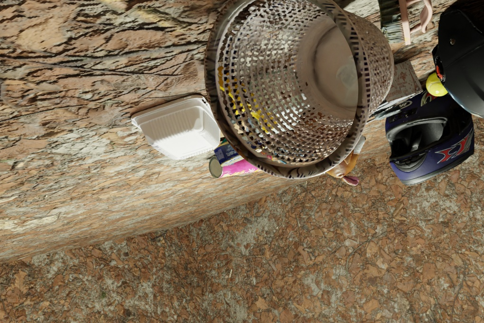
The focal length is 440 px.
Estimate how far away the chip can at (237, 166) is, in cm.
137.4
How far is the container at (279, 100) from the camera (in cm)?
80.9
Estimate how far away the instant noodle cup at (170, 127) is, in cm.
83.2
